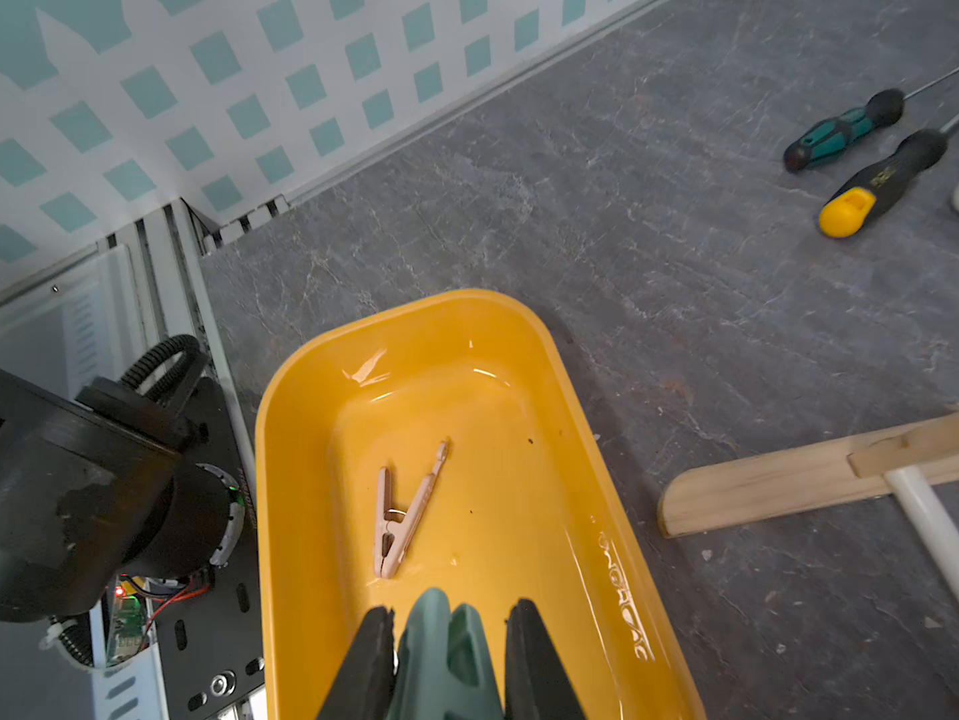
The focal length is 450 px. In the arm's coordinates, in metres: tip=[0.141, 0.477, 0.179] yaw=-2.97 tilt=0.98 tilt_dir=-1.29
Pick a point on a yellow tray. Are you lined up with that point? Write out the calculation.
Yellow tray: at (449, 366)
Going straight down, the gripper lands at: (444, 644)
Error right in the image ≈ -0.021 m
Error up in the image ≈ 0.154 m
Image right, in the arm's axes = (cos(yaw), sin(yaw)) = (cos(-2.97), sin(-2.97)) = (-0.985, -0.171)
Image up, in the arm's axes = (-sin(yaw), cos(yaw)) = (0.171, -0.985)
Move = error right · image right + error up · image up = -0.021 · (-0.985, -0.171) + 0.154 · (0.171, -0.985) = (0.047, -0.148) m
New position = tip + move = (0.141, 0.477) + (0.047, -0.148) = (0.188, 0.329) m
Length of the move = √(0.047² + (-0.148)²) = 0.155 m
Lined up (within 0.02 m)? 0.155 ≥ 0.02, so no
